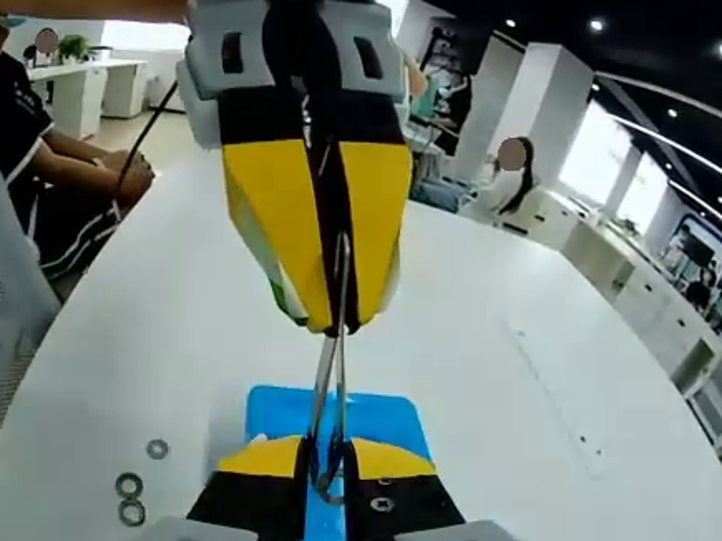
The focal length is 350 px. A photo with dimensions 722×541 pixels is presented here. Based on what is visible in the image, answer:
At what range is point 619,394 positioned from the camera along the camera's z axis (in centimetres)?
47.0

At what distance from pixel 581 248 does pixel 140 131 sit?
4482 mm

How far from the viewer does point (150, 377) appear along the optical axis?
0.236 m

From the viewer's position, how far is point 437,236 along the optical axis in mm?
733

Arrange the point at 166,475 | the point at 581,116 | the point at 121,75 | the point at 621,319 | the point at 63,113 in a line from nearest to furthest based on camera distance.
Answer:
the point at 166,475
the point at 621,319
the point at 63,113
the point at 121,75
the point at 581,116

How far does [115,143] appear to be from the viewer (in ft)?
8.250

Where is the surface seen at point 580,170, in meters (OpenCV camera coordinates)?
(3.241, -1.480, 4.295)

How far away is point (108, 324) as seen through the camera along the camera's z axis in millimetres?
258

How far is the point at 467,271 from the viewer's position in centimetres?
63.6

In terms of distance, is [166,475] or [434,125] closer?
[166,475]

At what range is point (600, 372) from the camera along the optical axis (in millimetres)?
505

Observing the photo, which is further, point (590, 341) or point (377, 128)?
point (590, 341)

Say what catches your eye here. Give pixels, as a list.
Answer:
- tweezers (331, 357)

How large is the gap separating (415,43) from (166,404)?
15.287 ft

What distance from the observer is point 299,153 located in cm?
8.4

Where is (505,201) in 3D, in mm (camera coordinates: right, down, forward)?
(917, -436, 2066)

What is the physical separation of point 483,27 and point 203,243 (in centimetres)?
190.8

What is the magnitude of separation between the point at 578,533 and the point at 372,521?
34.2 cm
